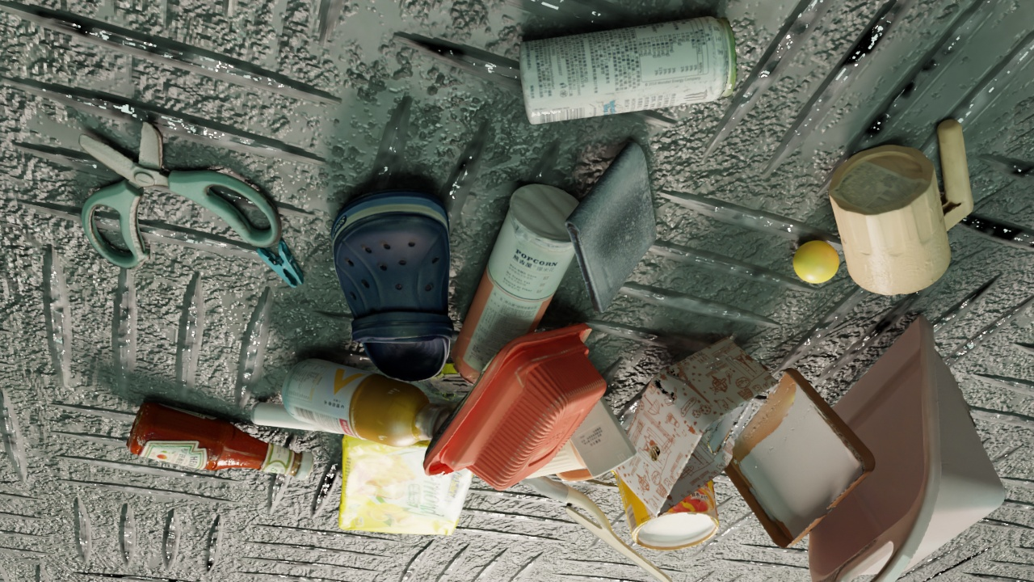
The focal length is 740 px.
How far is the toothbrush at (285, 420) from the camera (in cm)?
81.4
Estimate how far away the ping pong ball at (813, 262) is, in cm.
69.7
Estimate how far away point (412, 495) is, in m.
0.890
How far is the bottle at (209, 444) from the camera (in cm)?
87.0
